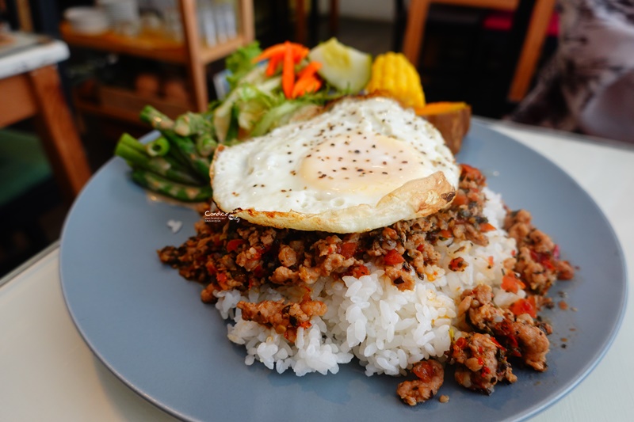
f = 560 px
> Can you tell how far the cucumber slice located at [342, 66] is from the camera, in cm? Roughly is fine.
~35 centimetres
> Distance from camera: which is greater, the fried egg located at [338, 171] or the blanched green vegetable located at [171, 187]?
The blanched green vegetable
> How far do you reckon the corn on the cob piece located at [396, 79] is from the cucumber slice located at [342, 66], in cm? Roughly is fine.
~4 centimetres
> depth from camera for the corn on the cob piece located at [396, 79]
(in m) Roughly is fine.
~0.32 metres
